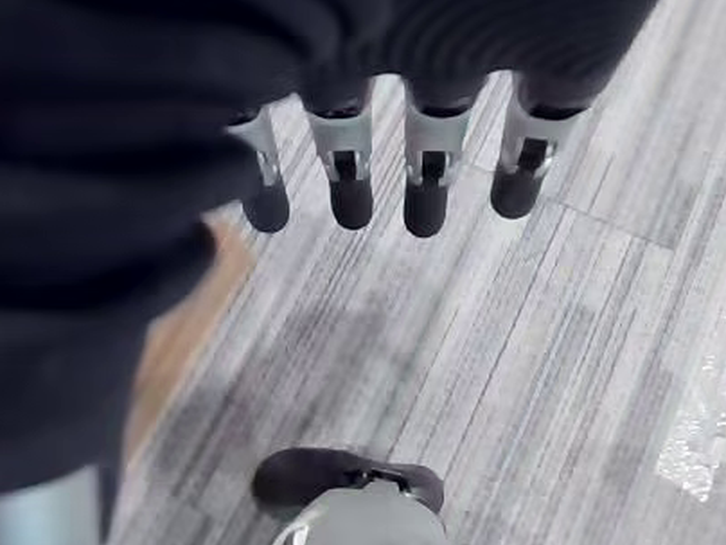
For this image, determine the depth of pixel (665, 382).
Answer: 603 mm
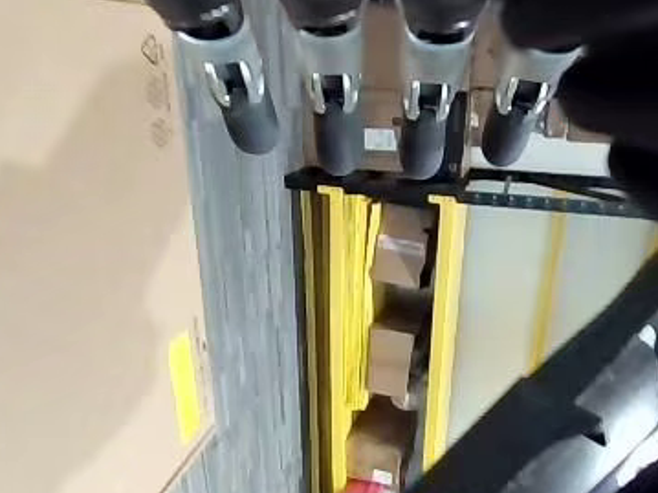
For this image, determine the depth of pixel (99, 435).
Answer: 424 mm
